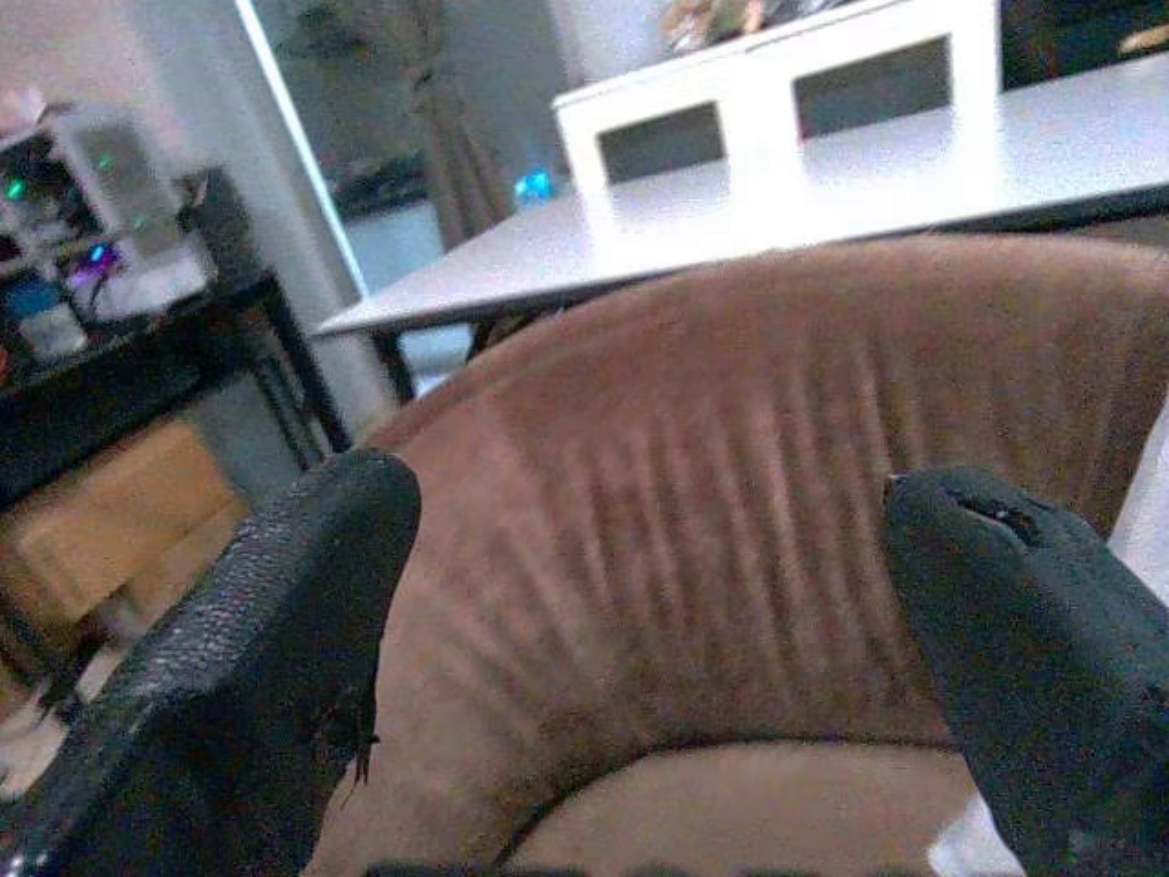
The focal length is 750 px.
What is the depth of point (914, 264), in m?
0.56
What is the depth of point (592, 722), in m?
0.63
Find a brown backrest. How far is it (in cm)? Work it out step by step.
Location: (647, 570)
Endpoints: (668, 280), (783, 737)
Size in the image = √((783 - 668)² + (737 - 280)²) = 471 px
Physical size ≈ 39.7 cm
Distance from the camera = focal length × physical size / size in the image = 750 × 39.7 / 471 = 63.2 cm
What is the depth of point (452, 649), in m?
0.57
